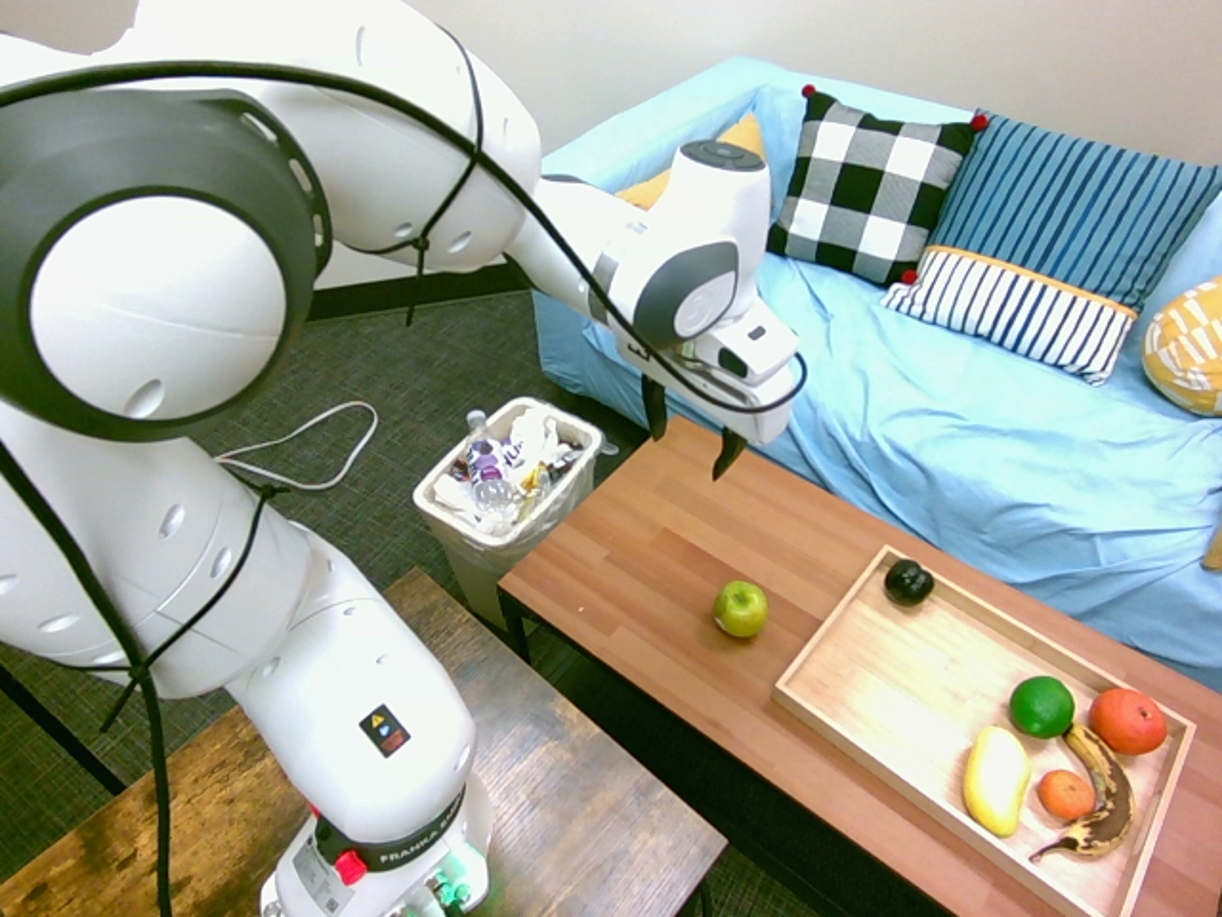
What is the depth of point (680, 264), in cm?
56.1
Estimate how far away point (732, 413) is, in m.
0.74
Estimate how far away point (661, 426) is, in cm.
85.7
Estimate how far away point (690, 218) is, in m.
0.57
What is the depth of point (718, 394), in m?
0.74
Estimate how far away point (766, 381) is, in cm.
68.4
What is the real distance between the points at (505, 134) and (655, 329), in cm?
24.0
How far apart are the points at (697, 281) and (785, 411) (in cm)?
20.3
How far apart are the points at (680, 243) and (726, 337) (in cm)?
12.9
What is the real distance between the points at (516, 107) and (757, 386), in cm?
37.8
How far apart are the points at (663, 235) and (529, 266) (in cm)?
12.3
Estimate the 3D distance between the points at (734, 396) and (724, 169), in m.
0.22
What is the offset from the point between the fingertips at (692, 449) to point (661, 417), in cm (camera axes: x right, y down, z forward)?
-3.5, -3.6, -0.7
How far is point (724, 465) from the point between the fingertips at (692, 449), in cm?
5.6
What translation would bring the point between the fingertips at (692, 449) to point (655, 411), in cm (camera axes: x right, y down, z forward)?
-4.1, -4.3, -0.7
